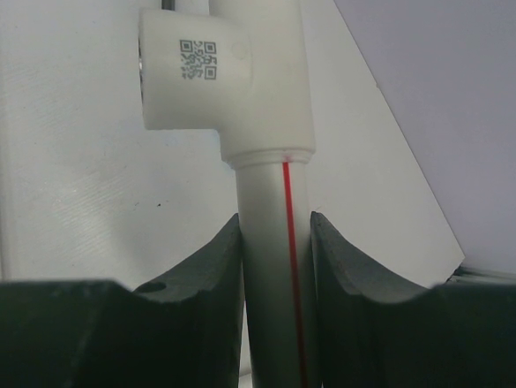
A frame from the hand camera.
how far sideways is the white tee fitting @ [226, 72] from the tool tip 1.5 cm to the left.
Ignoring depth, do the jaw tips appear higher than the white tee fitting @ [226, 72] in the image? No.
